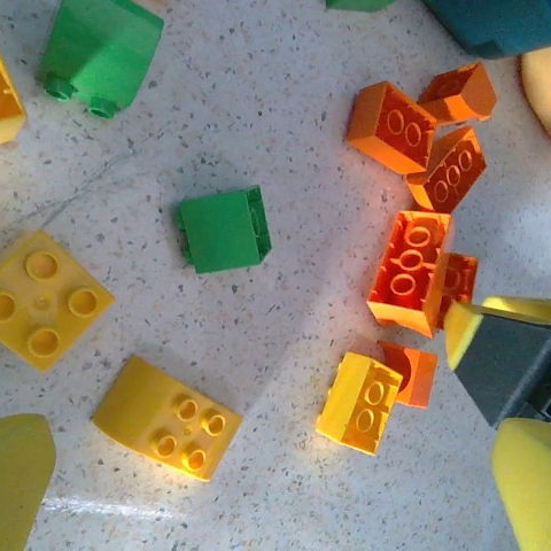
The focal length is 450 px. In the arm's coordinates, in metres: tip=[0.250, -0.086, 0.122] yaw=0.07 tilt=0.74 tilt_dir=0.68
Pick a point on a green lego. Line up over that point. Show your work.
Green lego: at (102, 43)
Spot straight below the gripper: (109, 342)
Gap right in the image ≈ -0.007 m
Gap up in the image ≈ 0.108 m
Image right, in the arm's axes = (cos(yaw), sin(yaw)) = (cos(0.07), sin(0.07)) = (0.998, 0.070)
Image up, in the arm's axes = (-sin(yaw), cos(yaw)) = (-0.070, 0.998)
Move = gap right × image right + gap up × image up = -0.007 × (0.998, 0.070) + 0.108 × (-0.070, 0.998) = (-0.015, 0.107) m
Goal = tip + move = (0.250, -0.086) + (-0.015, 0.107) = (0.235, 0.021) m
Length of the move = √((-0.015)² + 0.107²) = 0.108 m
Lined up to begin with (within 0.02 m)? 0.108 ≥ 0.02, so no
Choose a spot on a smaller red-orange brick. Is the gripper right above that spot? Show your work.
Smaller red-orange brick: at (414, 364)
Spot straight below the gripper: (109, 342)
Gap right in the image ≈ 0.159 m
Gap up in the image ≈ -0.028 m
Image right, in the arm's axes = (cos(yaw), sin(yaw)) = (cos(0.07), sin(0.07)) = (0.998, 0.070)
Image up, in the arm's axes = (-sin(yaw), cos(yaw)) = (-0.070, 0.998)
Move = gap right × image right + gap up × image up = 0.159 × (0.998, 0.070) + (-0.028) × (-0.070, 0.998) = (0.161, -0.017) m
Goal = tip + move = (0.250, -0.086) + (0.161, -0.017) = (0.411, -0.103) m
Length of the move = √(0.161² + (-0.017)²) = 0.162 m
Lined up (within 0.02 m)? 0.162 ≥ 0.02, so no
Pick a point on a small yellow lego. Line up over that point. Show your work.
Small yellow lego: at (352, 419)
Spot straight below the gripper: (109, 342)
Gap right in the image ≈ 0.120 m
Gap up in the image ≈ -0.053 m
Image right, in the arm's axes = (cos(yaw), sin(yaw)) = (cos(0.07), sin(0.07)) = (0.998, 0.070)
Image up, in the arm's axes = (-sin(yaw), cos(yaw)) = (-0.070, 0.998)
Move = gap right × image right + gap up × image up = 0.120 × (0.998, 0.070) + (-0.053) × (-0.070, 0.998) = (0.123, -0.044) m
Goal = tip + move = (0.250, -0.086) + (0.123, -0.044) = (0.373, -0.130) m
Length of the move = √(0.123² + (-0.044)²) = 0.131 m
Lined up to begin with (within 0.02 m)? 0.131 ≥ 0.02, so no
